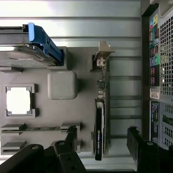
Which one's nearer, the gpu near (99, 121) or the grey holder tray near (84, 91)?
The gpu.
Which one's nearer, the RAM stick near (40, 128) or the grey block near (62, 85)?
The grey block.
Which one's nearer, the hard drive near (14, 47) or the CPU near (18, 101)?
The hard drive.
